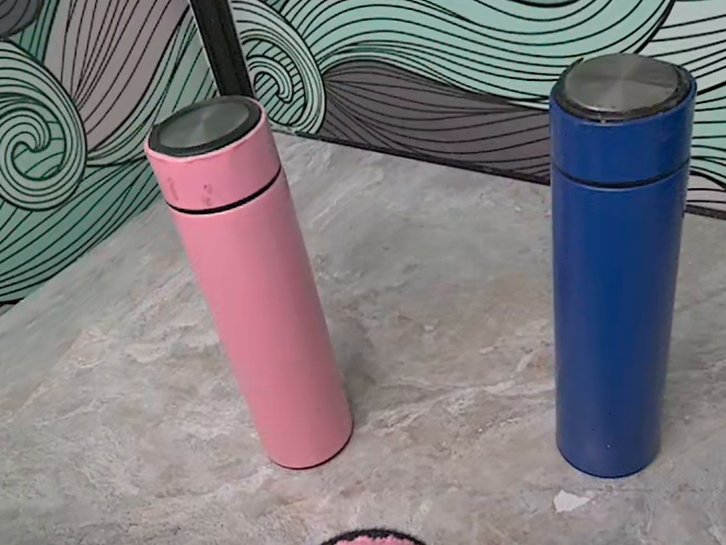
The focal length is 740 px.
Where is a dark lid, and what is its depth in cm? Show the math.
Pixel: (610, 90)
Opposite edges: (555, 88), (690, 88)
Span in pixels = 690 - 555 = 135 px
True span ~ 5.8 cm
Distance = focal length * true span / span in pixels = 740 * 5.8 / 135 = 31.8 cm
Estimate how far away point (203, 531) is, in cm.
48.6
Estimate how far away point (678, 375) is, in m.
0.515
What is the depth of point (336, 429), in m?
0.504
